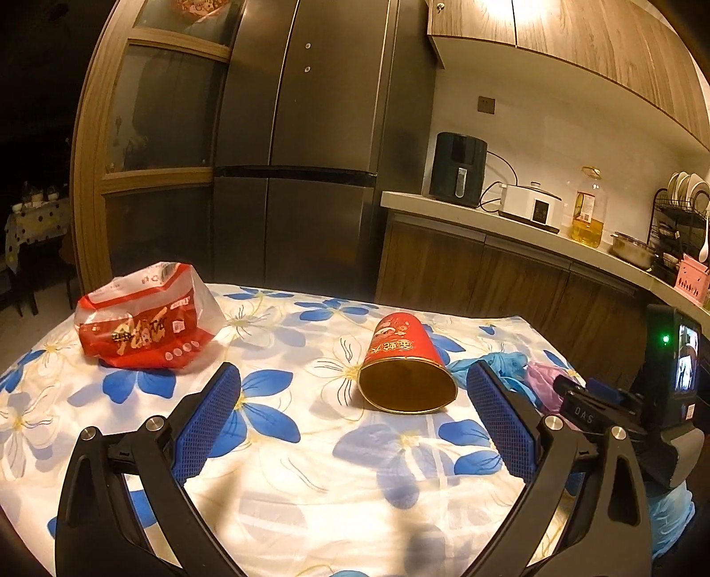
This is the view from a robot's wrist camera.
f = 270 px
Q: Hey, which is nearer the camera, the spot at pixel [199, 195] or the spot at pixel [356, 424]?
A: spot at pixel [356, 424]
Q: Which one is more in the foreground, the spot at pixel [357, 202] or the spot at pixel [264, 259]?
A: spot at pixel [357, 202]
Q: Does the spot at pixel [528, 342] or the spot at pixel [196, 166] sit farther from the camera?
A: spot at pixel [196, 166]
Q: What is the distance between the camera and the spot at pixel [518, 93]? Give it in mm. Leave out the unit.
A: 896
